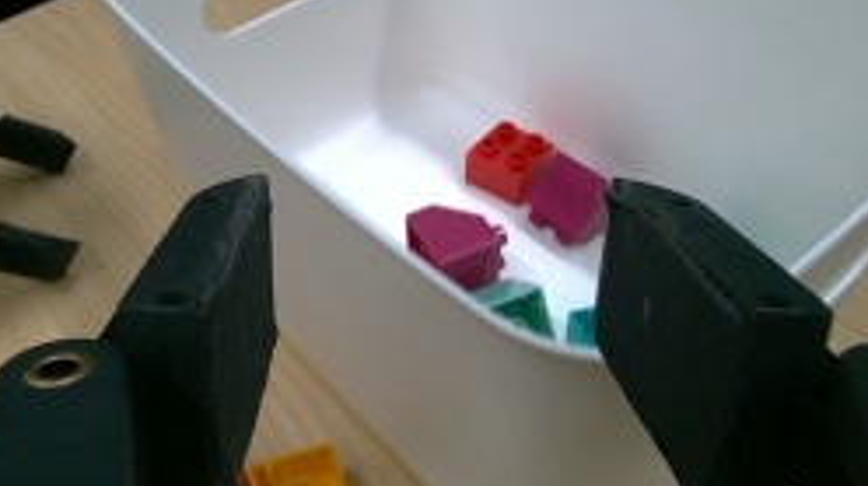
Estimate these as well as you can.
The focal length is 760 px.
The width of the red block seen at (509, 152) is 32mm.
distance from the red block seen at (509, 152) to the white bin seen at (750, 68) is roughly 115mm
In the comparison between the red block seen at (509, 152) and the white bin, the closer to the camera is the white bin.
